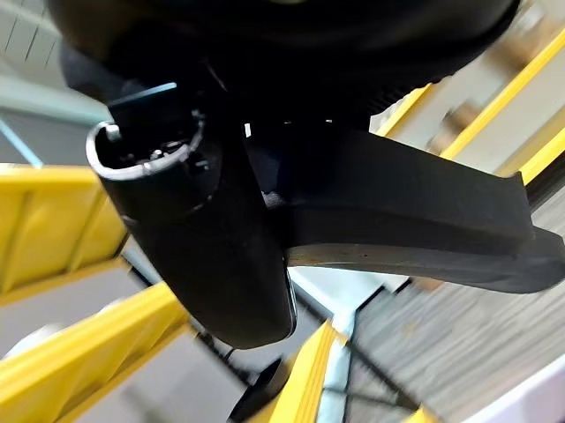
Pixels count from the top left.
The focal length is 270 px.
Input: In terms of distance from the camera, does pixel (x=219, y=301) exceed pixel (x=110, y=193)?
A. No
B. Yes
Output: B
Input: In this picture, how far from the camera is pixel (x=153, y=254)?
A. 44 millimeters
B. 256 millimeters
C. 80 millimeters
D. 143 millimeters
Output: C
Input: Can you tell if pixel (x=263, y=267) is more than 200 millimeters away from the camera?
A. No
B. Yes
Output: A
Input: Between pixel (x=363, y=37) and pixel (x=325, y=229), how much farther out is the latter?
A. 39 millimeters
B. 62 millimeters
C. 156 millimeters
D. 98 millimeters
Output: A
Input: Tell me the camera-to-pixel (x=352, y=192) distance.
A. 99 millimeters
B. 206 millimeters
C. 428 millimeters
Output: A
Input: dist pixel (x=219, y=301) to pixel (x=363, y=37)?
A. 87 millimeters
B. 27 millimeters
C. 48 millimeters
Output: A
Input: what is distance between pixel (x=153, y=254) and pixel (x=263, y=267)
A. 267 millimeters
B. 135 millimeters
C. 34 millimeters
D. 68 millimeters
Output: C
